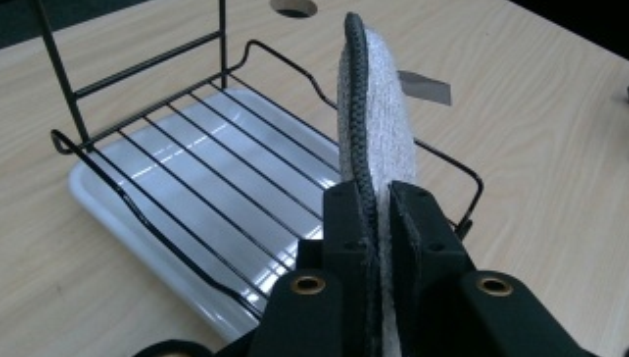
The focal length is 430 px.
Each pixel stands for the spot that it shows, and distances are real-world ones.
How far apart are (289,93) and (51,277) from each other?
0.689 ft

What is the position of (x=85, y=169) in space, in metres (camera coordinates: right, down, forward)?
(-0.126, -0.005, 0.240)

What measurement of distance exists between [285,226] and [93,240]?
10.8cm

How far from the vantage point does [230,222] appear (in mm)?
252

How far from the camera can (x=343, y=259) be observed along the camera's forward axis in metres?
0.08

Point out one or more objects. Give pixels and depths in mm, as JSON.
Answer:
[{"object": "white tray", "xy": [102, 203], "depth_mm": 228}, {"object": "rack", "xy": [171, 173], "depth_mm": 260}]

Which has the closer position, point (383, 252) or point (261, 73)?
point (383, 252)

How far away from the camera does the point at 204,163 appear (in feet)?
0.89

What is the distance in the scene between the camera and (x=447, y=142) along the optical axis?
0.34 m

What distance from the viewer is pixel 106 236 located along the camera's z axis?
247mm

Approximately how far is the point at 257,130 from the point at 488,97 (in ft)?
0.75

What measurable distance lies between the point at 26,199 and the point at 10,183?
0.02 meters

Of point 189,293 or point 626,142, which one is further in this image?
point 626,142

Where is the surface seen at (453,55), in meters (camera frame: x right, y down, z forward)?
(0.143, -0.126, 0.433)

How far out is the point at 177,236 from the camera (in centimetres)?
24.7

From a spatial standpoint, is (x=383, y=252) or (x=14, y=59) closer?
(x=383, y=252)

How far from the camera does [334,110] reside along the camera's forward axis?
347mm

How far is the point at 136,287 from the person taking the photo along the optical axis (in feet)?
0.76
